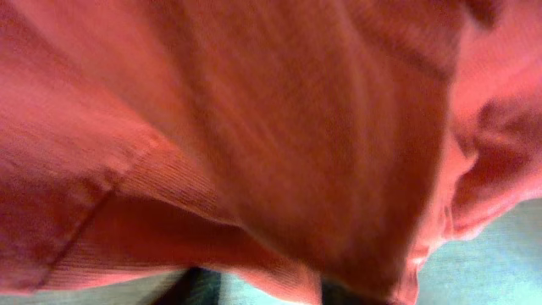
please estimate depth for the point at column 412, row 185
No need to be exact.
That's 10 centimeters.
Judging from the image, how far is the point at column 184, row 251 from the point at column 337, row 40? No need to be exact.
They're about 8 centimeters apart.
Find the real distance, not the image one, between the point at column 412, row 185 and the point at column 440, row 67. No need to be exact.
Looks like 4 centimeters.
Distance of the point at column 245, row 165 from the lens? No need to be exact.
Approximately 8 centimeters.
Depth estimate for the point at column 337, row 40, please. No need to be exact.
The depth is 7 centimeters.
What depth would a depth sensor at the camera report for the point at column 286, row 275? No need to be exact.
Maybe 10 centimeters.
